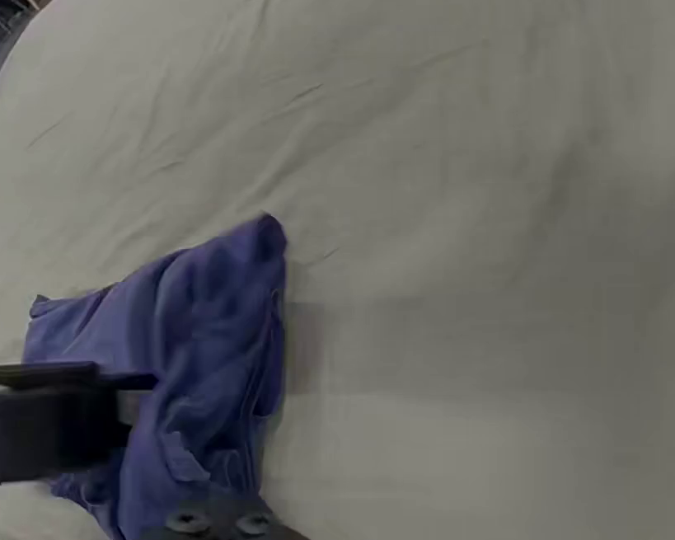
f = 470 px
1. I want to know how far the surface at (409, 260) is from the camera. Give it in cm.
25 cm
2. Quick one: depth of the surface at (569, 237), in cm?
22 cm
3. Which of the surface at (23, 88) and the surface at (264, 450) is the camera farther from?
the surface at (23, 88)
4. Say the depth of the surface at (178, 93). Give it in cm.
45 cm
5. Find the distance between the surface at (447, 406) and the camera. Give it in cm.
22 cm
